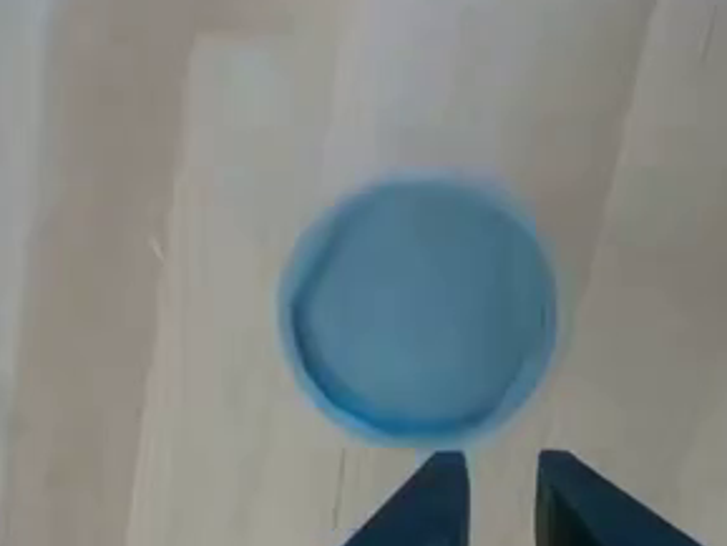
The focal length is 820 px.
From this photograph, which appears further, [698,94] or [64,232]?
[64,232]

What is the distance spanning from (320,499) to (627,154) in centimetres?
15.6

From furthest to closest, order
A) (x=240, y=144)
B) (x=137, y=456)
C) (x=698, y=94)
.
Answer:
(x=137, y=456)
(x=240, y=144)
(x=698, y=94)

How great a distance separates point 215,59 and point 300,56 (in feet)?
0.091

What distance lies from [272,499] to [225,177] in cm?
11.3

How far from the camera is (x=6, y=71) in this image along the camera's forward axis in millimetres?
283

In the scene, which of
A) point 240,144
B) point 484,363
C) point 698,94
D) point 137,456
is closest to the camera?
point 484,363

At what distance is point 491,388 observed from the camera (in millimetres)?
190

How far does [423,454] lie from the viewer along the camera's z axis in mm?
277

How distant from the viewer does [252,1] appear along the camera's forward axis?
26.7cm

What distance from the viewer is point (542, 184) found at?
25.9 centimetres

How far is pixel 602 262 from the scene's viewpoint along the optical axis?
0.848ft

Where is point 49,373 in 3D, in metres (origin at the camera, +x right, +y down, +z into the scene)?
(-0.111, 0.036, 0.295)

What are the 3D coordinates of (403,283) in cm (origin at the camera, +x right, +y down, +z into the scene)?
(1.0, 0.3, 19.1)

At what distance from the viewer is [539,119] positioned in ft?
0.841

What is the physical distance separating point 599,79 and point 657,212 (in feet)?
0.148

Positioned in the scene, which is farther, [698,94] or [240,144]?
[240,144]

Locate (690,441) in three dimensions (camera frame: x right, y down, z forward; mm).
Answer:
(109, 56, 261)

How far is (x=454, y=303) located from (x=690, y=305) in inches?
4.21

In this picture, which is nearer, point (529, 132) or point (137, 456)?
point (529, 132)

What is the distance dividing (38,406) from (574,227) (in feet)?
0.650

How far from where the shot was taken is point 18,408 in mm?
299

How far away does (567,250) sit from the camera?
26.0 centimetres
